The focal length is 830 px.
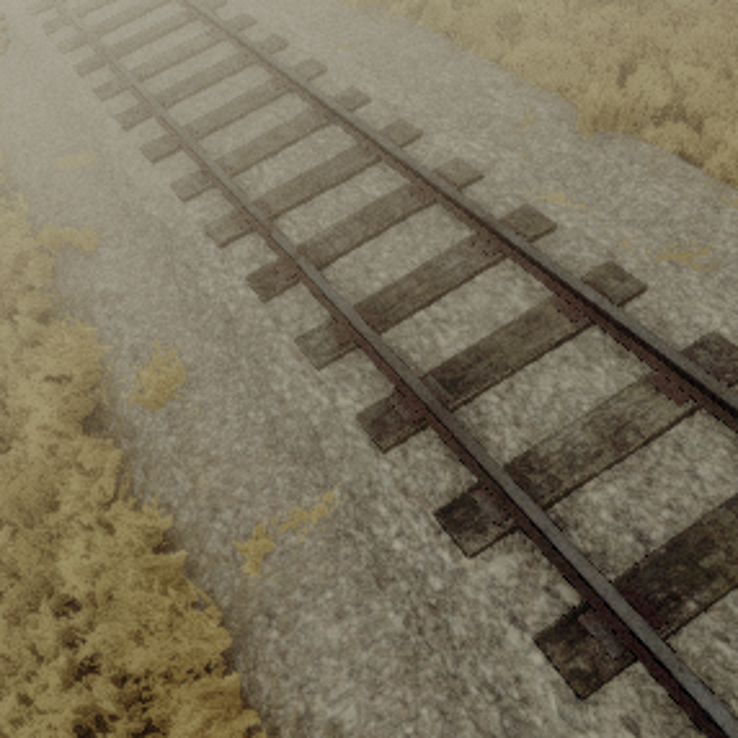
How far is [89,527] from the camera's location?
23.6ft

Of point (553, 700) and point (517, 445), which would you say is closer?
point (553, 700)

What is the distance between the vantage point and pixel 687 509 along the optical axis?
5644mm

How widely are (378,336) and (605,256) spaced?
2060 millimetres

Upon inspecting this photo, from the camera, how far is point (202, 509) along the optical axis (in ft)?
21.3

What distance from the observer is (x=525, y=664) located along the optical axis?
205 inches

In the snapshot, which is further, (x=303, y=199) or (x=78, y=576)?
(x=303, y=199)

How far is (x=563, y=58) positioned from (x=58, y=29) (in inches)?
326

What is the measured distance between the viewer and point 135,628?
5558 mm

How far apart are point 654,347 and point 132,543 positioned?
425 centimetres

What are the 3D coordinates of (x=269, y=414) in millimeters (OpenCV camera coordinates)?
(-861, 351, 6915)

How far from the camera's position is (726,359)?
6.23 metres

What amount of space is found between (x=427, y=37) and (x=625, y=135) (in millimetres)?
3337

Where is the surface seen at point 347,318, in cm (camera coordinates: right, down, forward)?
(-21, -45, 694)

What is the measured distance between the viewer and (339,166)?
28.2 feet

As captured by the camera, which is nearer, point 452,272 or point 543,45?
point 452,272

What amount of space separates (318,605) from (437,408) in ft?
5.27

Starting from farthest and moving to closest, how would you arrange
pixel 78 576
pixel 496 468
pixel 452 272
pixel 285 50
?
1. pixel 285 50
2. pixel 452 272
3. pixel 78 576
4. pixel 496 468

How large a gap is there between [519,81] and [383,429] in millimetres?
5100

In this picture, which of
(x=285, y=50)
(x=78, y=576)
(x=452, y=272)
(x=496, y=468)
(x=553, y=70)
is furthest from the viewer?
(x=285, y=50)

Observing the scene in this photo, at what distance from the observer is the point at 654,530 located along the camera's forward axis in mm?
5593

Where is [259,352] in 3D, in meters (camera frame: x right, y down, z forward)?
(-1.00, -0.17, 7.25)

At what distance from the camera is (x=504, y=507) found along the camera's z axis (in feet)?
18.9
